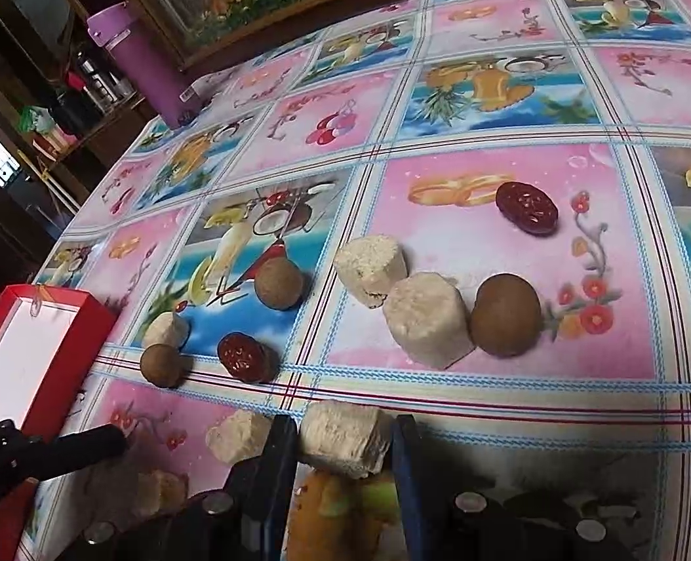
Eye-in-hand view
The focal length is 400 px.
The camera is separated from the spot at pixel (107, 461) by 168 millimetres.
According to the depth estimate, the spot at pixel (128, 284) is 273 millimetres from the camera.
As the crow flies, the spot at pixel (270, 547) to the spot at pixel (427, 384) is 80 millimetres.
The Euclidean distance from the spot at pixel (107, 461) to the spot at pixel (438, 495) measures 178 millimetres.
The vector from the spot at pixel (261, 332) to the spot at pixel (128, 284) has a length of 159 millimetres.
